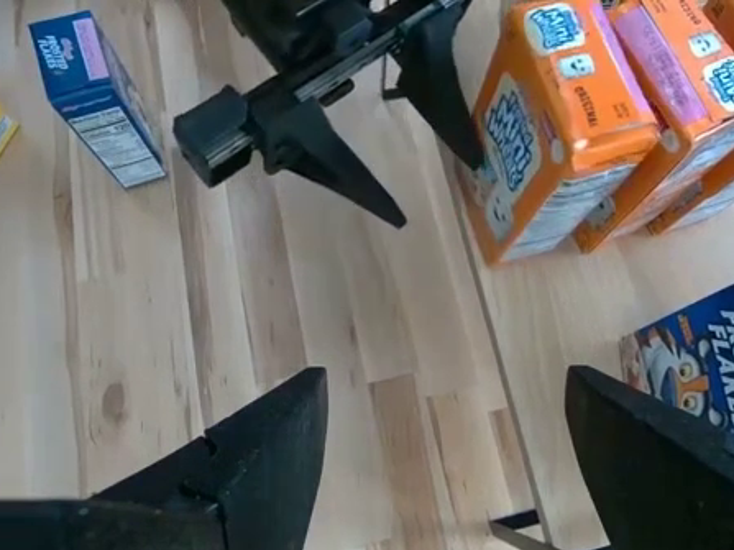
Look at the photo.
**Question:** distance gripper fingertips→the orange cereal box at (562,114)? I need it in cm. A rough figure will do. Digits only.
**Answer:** 14

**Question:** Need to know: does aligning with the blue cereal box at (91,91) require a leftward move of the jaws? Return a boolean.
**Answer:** true

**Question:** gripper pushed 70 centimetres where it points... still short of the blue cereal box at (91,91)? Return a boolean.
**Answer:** false

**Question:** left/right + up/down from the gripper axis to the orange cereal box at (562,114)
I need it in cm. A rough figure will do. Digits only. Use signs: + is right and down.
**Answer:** [5, -5]

